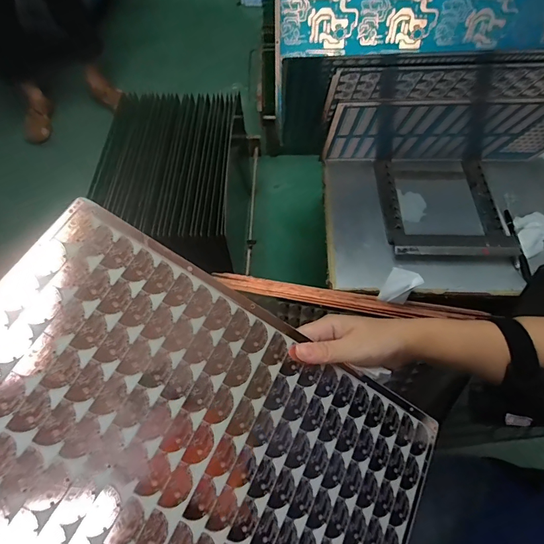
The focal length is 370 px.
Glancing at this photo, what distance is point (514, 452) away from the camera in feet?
2.642

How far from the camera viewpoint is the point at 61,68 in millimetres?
1400

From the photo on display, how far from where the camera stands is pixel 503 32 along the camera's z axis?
593mm

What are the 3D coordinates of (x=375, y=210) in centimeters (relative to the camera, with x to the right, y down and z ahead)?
(19.0, -11.3, 68.8)

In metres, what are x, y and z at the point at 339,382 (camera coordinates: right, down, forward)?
(0.065, 0.106, 0.358)

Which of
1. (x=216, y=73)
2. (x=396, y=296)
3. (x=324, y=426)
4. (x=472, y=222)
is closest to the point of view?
(x=324, y=426)

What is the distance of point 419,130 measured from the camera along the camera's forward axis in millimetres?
578

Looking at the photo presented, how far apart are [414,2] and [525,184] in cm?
38.0

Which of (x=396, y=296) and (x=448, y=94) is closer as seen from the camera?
(x=448, y=94)

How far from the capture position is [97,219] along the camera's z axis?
0.321 metres

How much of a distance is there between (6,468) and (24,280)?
133 mm

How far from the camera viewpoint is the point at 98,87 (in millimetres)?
1478

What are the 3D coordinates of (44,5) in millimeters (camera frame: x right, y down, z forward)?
(-741, -869, 1220)

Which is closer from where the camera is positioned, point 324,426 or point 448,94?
point 324,426

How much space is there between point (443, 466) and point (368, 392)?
9.52 inches

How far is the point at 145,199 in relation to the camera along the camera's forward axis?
0.855m

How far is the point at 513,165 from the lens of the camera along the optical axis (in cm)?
72.5

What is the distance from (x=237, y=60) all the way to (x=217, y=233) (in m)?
1.373

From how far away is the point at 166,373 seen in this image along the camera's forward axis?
306 mm

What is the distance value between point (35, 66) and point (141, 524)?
1648mm

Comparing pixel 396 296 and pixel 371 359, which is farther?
pixel 396 296

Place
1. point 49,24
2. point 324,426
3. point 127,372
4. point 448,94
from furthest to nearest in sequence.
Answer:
point 49,24 → point 448,94 → point 324,426 → point 127,372

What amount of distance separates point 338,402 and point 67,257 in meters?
0.271
